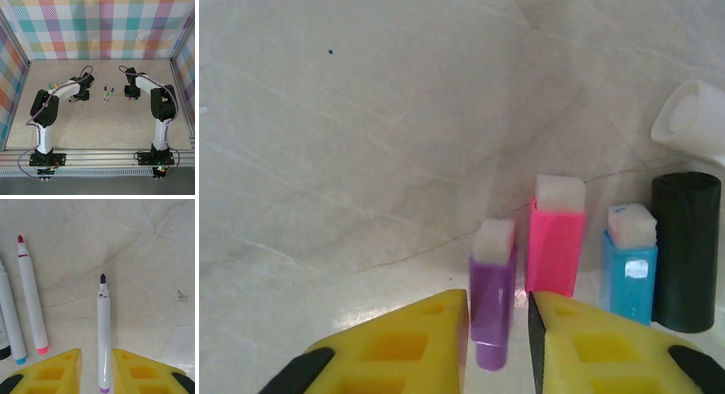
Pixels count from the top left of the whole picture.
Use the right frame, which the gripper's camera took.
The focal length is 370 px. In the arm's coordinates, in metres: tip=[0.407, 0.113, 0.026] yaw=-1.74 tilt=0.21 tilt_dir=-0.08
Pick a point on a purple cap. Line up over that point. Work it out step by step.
Purple cap: pixel (493, 305)
Where the gripper would land: (499, 309)
Error right in the image ≈ -0.001 m
Error up in the image ≈ 0.002 m
Image right, in the arm's axes = (cos(yaw), sin(yaw)) = (cos(-1.74), sin(-1.74)) = (-0.168, -0.986)
Image up, in the arm's axes = (-sin(yaw), cos(yaw)) = (0.986, -0.168)
Move = error right × image right + error up × image up = -0.001 × (-0.168, -0.986) + 0.002 × (0.986, -0.168) = (0.002, 0.001) m
Target = tip + move = (0.407, 0.113) + (0.002, 0.001) = (0.409, 0.114) m
Distance to move = √(0.002² + 0.001²) = 0.002 m
Already lined up (within 0.02 m)? 0.002 < 0.02, so yes
